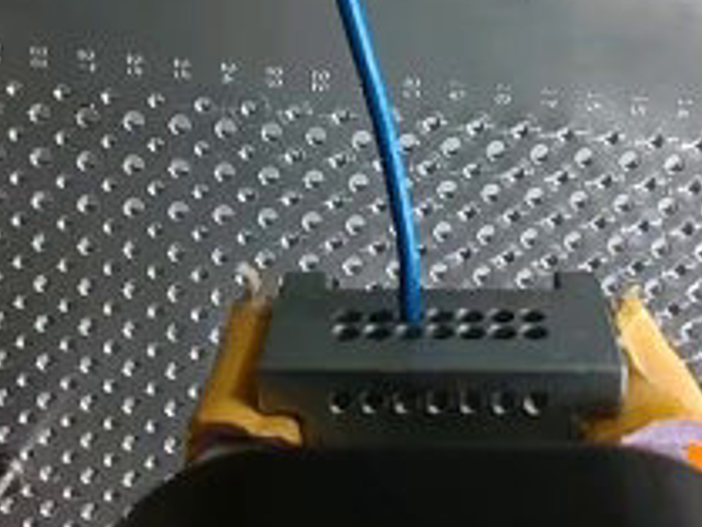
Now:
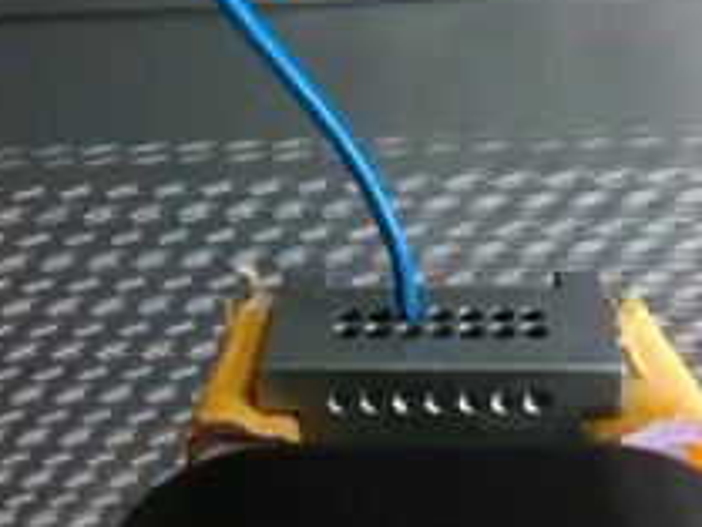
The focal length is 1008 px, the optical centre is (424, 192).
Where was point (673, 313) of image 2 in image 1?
[640, 263]
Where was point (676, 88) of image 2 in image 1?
[666, 65]
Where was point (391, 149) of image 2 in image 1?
[406, 91]
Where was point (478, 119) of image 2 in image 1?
[488, 72]
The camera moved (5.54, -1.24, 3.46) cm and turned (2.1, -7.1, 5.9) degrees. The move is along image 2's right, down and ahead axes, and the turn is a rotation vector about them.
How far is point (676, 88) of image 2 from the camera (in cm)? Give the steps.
In image 1: (666, 65)
Lens distortion: small
Corrected for the turn = (666, 65) rotated by (-2.1, 7.1, -5.9) degrees = (788, 67)
Parallax in x = 788 - 676 = 112 px
Pixels from centre = 788 - 424 = 364 px
Depth = (focal length · move right - pixels from centre · move ahead) / parallax = (1008 · 5.54 - 364 · 3.46) / 112 = (5584.32 - 1259.44) / 112 = 4324.88 / 112 = 38.6 cm
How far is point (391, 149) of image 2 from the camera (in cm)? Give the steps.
In image 1: (406, 91)
Lens distortion: small
Corrected for the turn = (406, 91) rotated by (-2.1, 7.1, -5.9) degrees = (523, 124)
Parallax in x = 523 - 391 = 132 px
Pixels from centre = 523 - 424 = 99 px
Depth = (focal length · move right - pixels from centre · move ahead) / parallax = (1008 · 5.54 - 99 · 3.46) / 132 = (5584.32 - 342.54) / 132 = 5241.78 / 132 = 39.7 cm
